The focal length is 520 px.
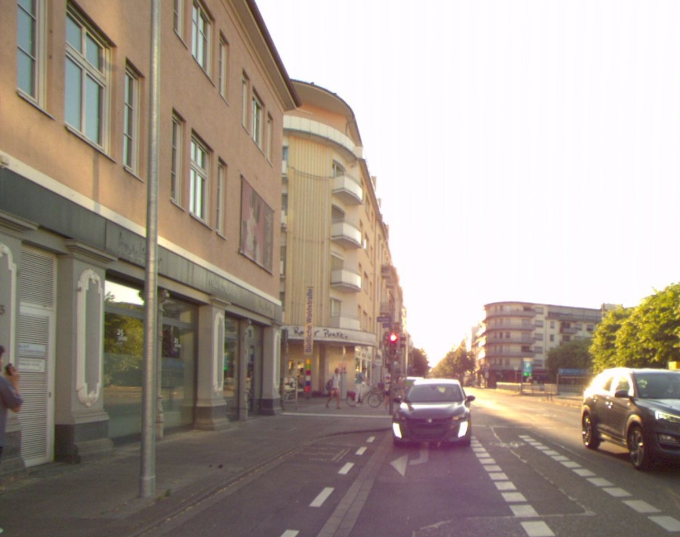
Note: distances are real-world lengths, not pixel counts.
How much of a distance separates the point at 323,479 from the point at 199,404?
228 inches

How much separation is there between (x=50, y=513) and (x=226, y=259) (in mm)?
8860

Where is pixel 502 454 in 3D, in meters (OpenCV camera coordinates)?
(3.36, 3.77, 9.82)

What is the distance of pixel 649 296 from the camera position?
30.6 metres

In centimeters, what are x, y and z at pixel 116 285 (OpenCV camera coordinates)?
(-379, 40, 1010)

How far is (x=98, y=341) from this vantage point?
29.2 ft

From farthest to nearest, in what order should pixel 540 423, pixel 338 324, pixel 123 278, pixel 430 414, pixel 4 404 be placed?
pixel 338 324
pixel 540 423
pixel 430 414
pixel 123 278
pixel 4 404

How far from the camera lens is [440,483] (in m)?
7.34

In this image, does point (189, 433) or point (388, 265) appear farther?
point (388, 265)

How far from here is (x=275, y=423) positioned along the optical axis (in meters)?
15.9

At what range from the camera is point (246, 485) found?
24.3ft

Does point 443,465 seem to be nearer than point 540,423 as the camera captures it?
Yes

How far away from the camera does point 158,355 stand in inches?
431

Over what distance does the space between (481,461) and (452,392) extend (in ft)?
11.8

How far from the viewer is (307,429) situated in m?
14.3

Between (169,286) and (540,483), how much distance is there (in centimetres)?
812

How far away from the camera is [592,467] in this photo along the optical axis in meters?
7.95

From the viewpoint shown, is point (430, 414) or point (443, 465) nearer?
point (443, 465)

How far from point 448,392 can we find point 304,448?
157 inches

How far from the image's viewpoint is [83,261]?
8.64 meters

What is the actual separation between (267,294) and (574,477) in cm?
1214

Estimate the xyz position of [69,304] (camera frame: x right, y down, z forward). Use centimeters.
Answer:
(-376, 61, 833)

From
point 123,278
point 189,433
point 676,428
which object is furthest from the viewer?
point 189,433
